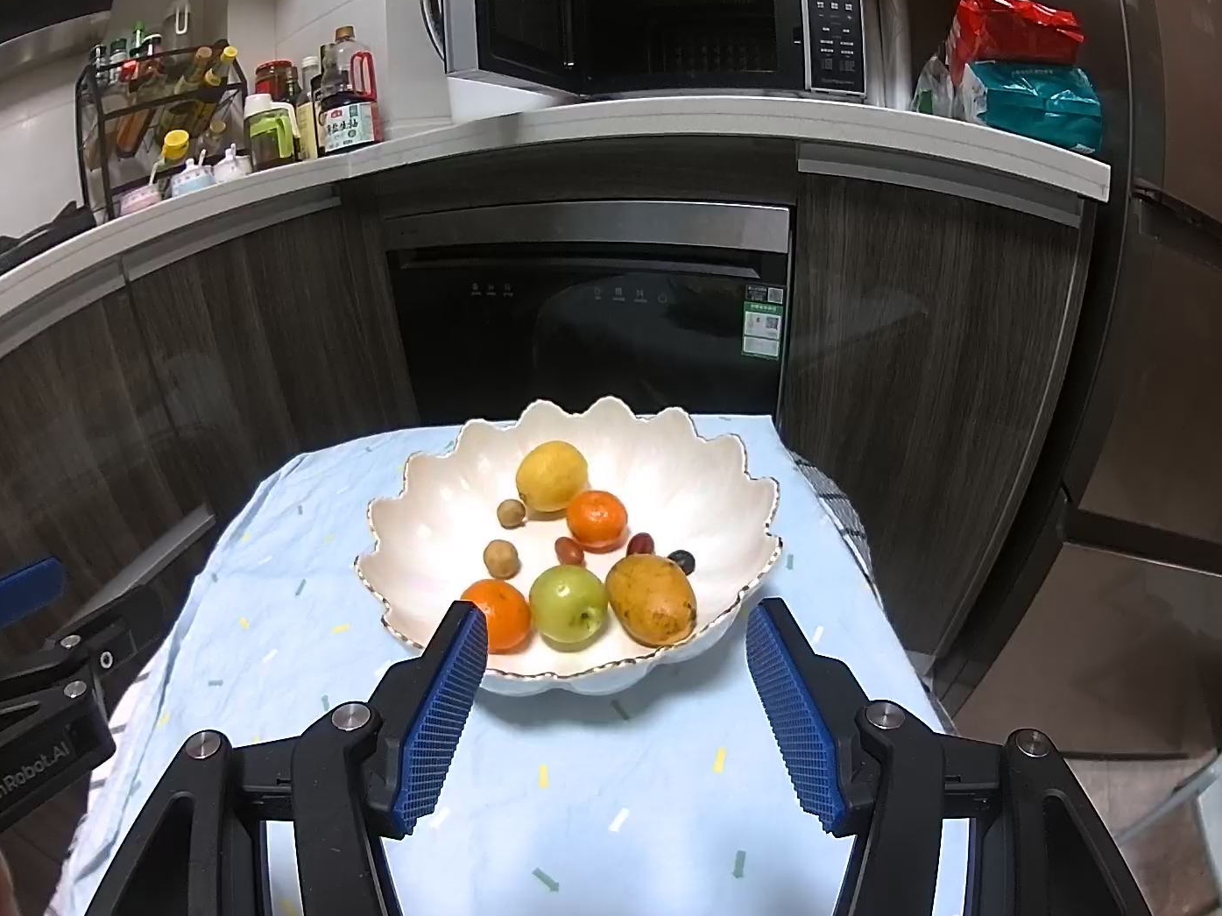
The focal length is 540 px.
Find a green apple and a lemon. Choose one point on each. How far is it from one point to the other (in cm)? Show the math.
Green apple: at (566, 593), depth ≈ 31.0 cm
Lemon: at (552, 475), depth ≈ 41.0 cm
Offset across the image ≈ 7.1 cm
Depth offset = 41.0 - 31.0 = 10.0 cm
Distance = sqrt(offset across the image^2 + depth offset^2) = sqrt(7.1^2 + 10.0^2) = 12.3 cm
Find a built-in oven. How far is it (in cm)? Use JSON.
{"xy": [653, 305], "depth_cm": 60.4}
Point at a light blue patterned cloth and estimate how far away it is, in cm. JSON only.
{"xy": [630, 846], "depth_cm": 22.0}
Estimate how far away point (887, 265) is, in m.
0.47
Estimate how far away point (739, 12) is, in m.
0.54
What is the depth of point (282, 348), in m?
0.64
